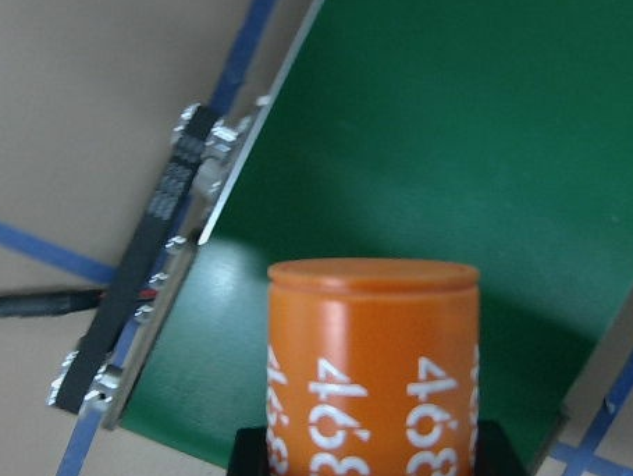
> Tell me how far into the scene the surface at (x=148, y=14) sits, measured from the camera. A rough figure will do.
About 27 cm
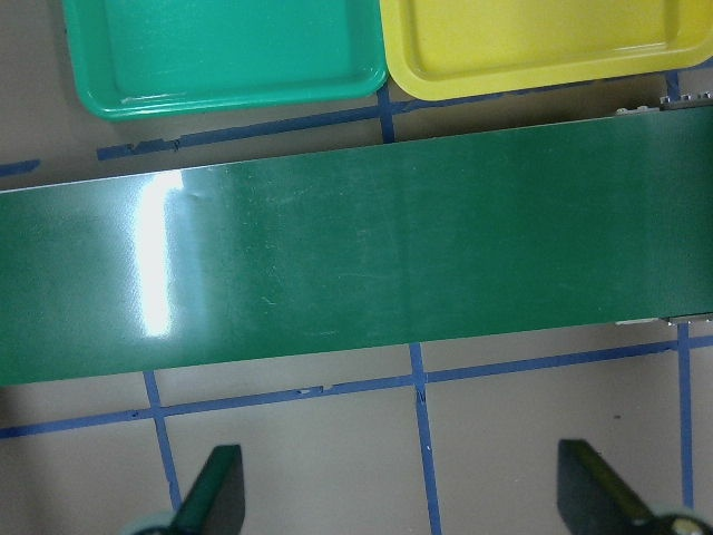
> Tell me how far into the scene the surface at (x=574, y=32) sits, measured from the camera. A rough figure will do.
About 42 cm
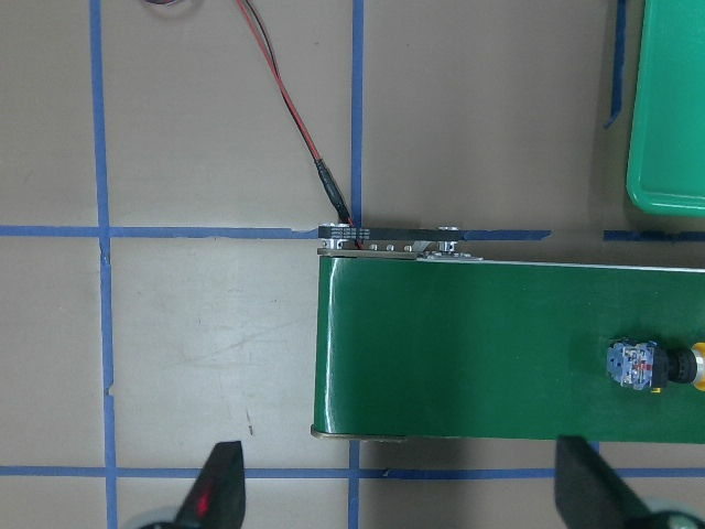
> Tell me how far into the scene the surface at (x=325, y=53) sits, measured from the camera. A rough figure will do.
About 47 cm
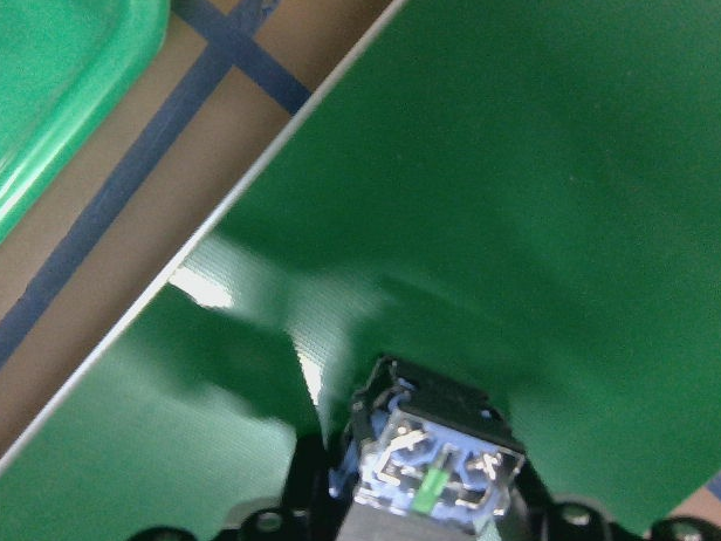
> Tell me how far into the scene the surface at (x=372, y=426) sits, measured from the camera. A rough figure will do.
About 12 cm
